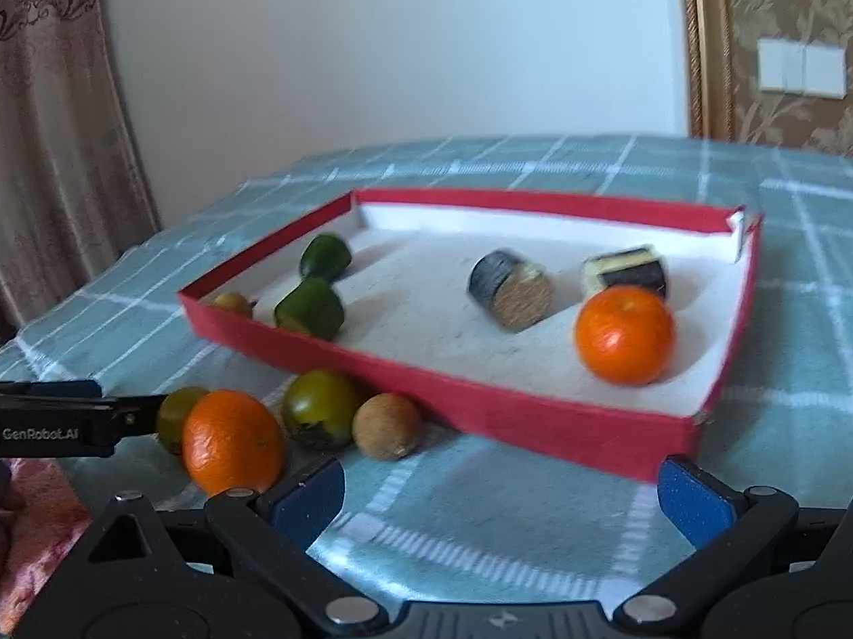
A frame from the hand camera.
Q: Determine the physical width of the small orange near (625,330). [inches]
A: The true width of the small orange near (625,330) is 1.6 inches.
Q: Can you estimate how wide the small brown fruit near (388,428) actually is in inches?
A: Side to side, the width of the small brown fruit near (388,428) is about 1.1 inches.
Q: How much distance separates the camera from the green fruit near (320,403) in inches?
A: The range from the camera to the green fruit near (320,403) is 7.5 inches.
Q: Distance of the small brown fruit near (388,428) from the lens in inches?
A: The range from the camera to the small brown fruit near (388,428) is 7.3 inches.
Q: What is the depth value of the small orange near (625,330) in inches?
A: The range from the camera to the small orange near (625,330) is 7.7 inches.
